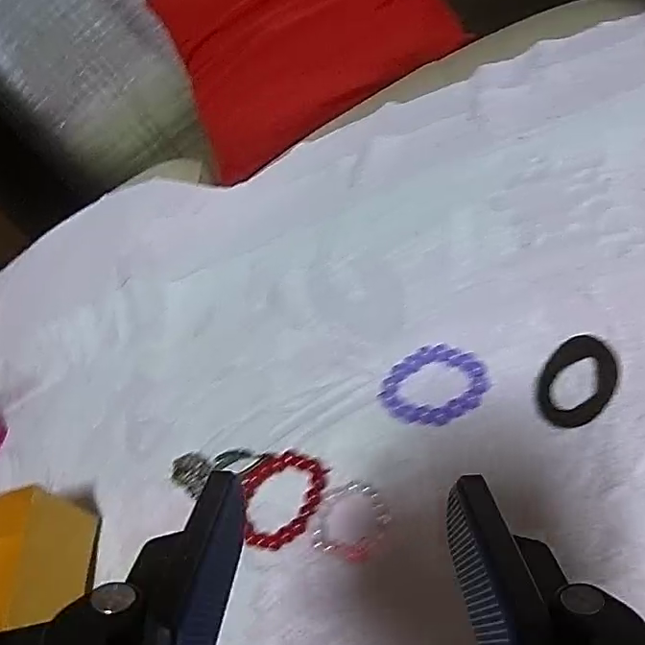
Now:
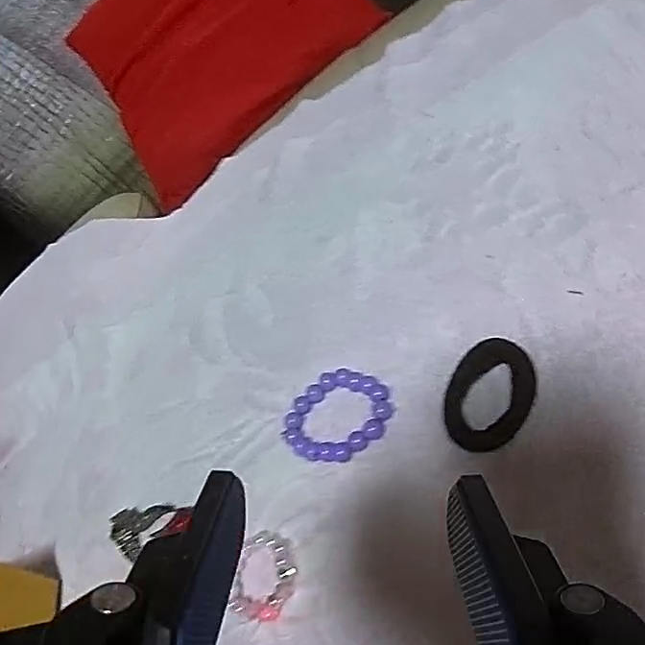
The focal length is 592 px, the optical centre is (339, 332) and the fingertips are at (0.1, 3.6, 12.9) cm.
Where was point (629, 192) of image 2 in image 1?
out of view
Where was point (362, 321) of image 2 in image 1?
[458, 306]
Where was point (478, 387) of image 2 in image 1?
[567, 374]
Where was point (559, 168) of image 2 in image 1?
out of view
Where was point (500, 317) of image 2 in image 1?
[589, 319]
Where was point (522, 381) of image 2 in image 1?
[606, 373]
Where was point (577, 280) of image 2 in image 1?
out of view
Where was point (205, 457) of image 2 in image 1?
[287, 411]
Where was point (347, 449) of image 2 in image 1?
[445, 414]
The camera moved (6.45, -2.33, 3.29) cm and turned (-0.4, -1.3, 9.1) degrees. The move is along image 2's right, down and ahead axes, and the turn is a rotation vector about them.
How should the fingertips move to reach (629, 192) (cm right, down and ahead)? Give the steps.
Same point in image 1: out of view, so can't triangulate
Estimated depth ≈ 24.2 cm
Right of the camera ≈ 13.2 cm
Down from the camera ≈ -6.4 cm
From the fingertips = (right, down, depth) - fingertips = (13.2, -6.4, 24.2) - (0.1, 3.6, 12.9) = (13.1, -10.0, 11.3) cm
Between the fingers? no
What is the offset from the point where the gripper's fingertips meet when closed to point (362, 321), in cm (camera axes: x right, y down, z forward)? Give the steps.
Same point in image 1: (458, 306)
Lens distortion: small
With the camera's turn undone = (458, 306) rotated by (0.4, 1.3, -9.1) degrees = (466, 282)
Disparity in x = 466 - 362 = 104 px
Pixels from centre = 466 - 339 = 127 px
Depth = (focal length * move right - pixels from centre * move ahead) / disparity = (592 * 6.45 - 127 * 3.29) / 104 = (3818.4 - 417.83) / 104 = 3400.57 / 104 = 32.7 cm
Right of the camera = (x - centre x) * depth / focal length = (362 - 339) * 32.7 / 592 = 1.3 cm
Down from the camera = (y - centre y) * depth / focal length = (321 - 332) * 32.7 / 592 = -0.6 cm
From the fingertips = (right, down, depth) - fingertips = (1.3, -0.6, 32.7) - (0.1, 3.6, 12.9) = (1.2, -4.2, 19.8) cm
Between the fingers? no
